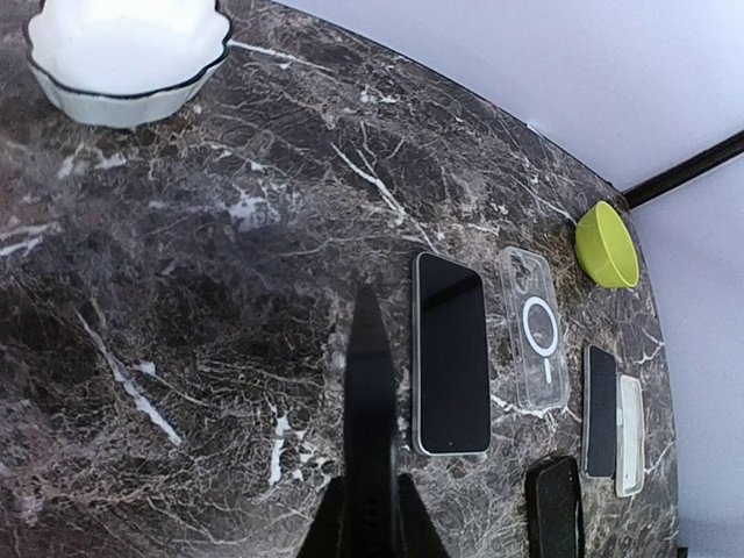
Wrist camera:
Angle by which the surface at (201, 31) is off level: 41°
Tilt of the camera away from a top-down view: 38°
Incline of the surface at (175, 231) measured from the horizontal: 0°
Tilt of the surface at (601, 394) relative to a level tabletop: 2°
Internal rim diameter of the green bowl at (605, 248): 4.1 inches
